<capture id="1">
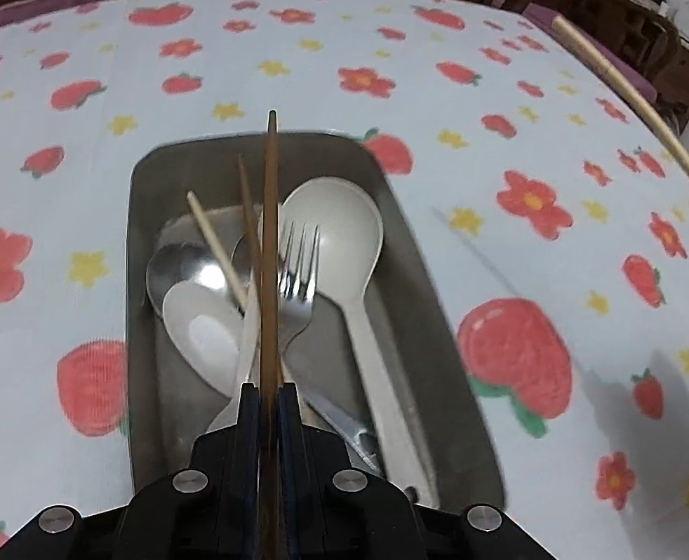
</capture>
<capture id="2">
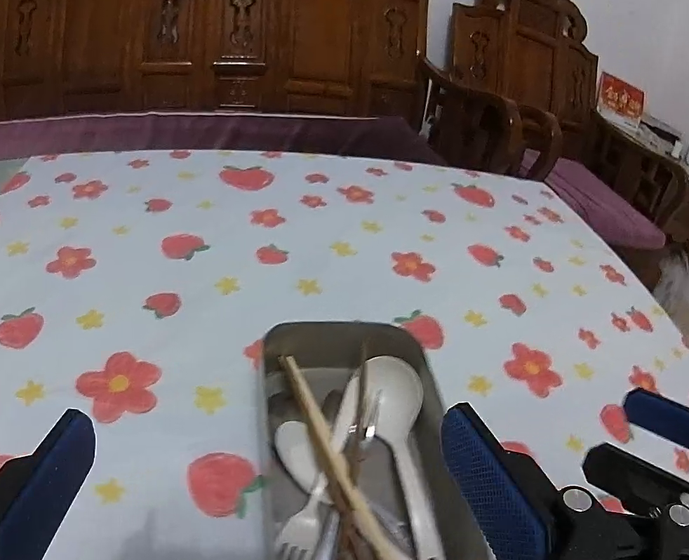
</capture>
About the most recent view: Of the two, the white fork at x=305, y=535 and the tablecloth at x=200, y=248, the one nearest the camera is the white fork.
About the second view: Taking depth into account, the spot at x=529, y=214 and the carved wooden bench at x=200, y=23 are 41.5 in apart.
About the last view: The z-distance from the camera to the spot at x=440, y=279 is 19.5 in.
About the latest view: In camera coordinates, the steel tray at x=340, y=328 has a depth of 13.0 in.
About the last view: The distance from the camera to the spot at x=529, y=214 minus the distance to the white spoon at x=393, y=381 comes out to 15.1 in.
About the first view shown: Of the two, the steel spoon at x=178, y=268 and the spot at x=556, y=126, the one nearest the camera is the steel spoon at x=178, y=268.
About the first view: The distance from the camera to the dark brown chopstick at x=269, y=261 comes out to 6.2 in.
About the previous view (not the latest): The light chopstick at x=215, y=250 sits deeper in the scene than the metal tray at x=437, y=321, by 1.2 in.
